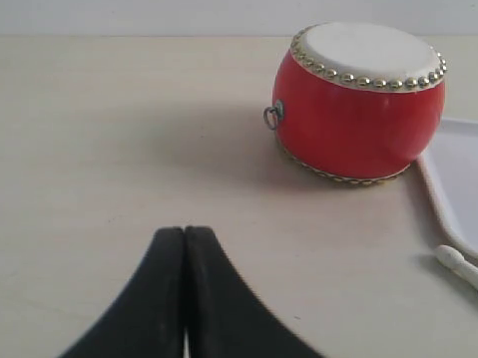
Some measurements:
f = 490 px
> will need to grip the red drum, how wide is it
~0.134 m
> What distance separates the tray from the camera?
~0.409 m
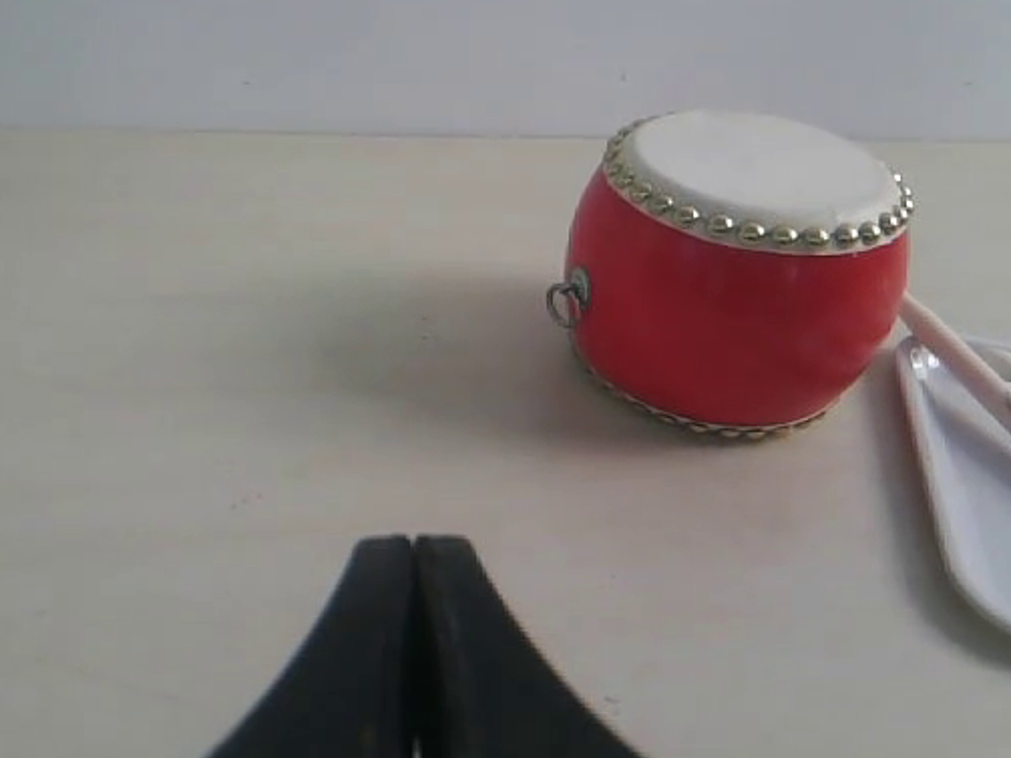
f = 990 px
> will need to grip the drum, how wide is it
~0.135 m
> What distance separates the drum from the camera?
~0.375 m
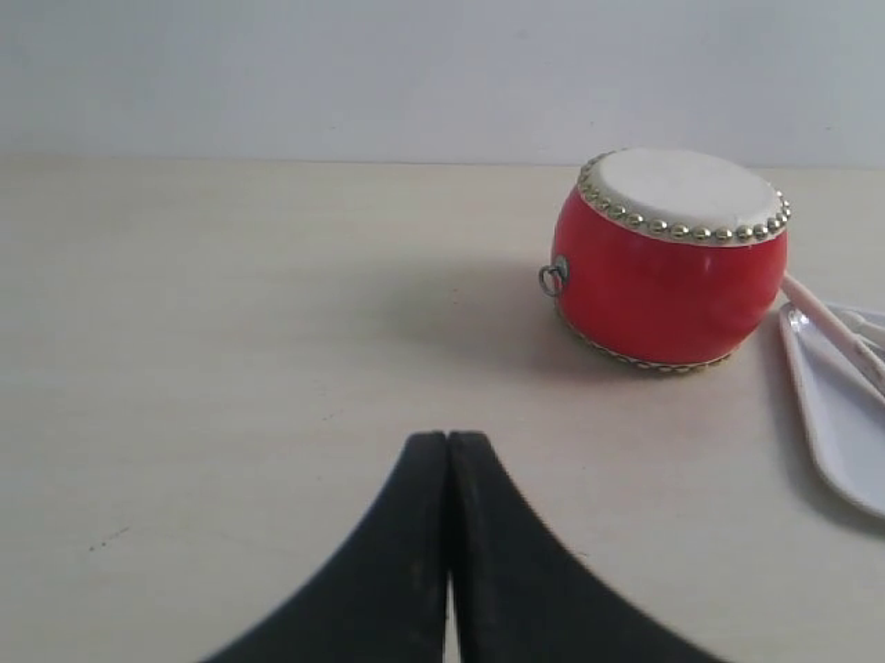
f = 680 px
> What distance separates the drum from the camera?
~0.375 m
